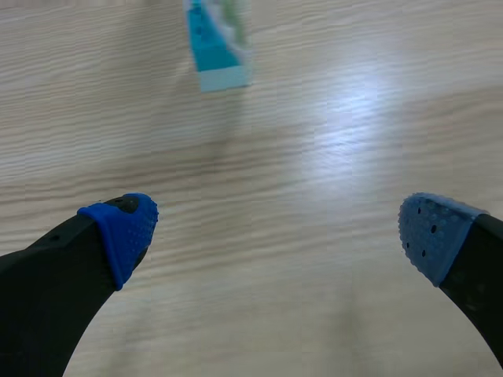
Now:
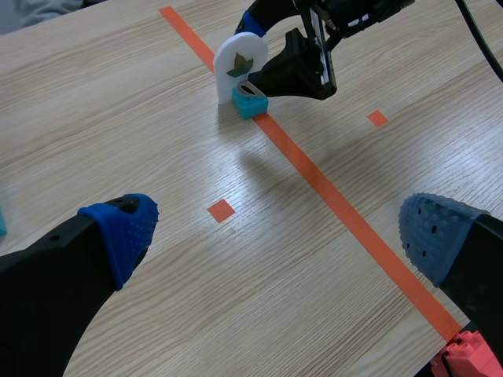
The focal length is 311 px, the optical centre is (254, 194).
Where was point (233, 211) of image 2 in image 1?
out of view
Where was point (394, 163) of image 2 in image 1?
out of view
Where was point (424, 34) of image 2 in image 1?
out of view
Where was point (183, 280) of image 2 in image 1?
[450, 144]
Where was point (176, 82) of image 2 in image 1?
out of view
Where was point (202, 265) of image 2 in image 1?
[481, 135]
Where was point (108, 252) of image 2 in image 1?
on the gripper
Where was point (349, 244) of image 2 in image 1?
out of view
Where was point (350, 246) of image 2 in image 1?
out of view
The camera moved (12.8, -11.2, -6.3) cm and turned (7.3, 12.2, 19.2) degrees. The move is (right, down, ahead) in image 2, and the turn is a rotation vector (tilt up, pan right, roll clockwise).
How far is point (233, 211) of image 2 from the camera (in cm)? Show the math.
Same point in image 1: out of view, so can't triangulate
Estimated depth ≈ 30.3 cm
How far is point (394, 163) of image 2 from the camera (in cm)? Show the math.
Same point in image 1: out of view, so can't triangulate
Estimated depth ≈ 32.7 cm
